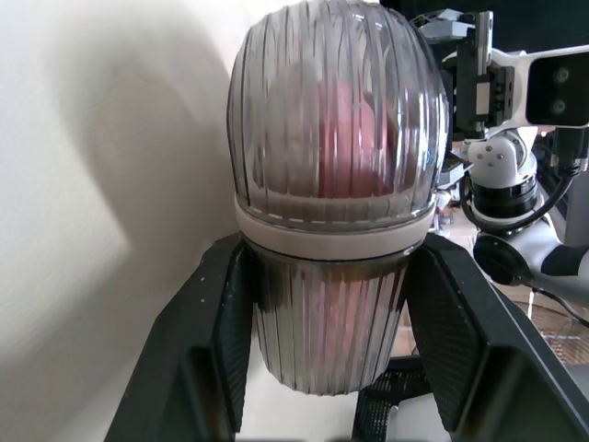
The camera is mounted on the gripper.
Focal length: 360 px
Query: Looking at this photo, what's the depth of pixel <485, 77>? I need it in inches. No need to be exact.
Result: 8 inches
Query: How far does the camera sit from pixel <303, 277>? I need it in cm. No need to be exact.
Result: 7 centimetres
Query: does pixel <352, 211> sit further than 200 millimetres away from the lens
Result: no
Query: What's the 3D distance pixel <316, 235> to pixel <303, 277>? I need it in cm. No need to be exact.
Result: 1 centimetre
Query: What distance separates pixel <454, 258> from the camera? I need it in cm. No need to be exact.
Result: 8 centimetres
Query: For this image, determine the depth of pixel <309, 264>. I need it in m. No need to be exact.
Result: 0.07 metres
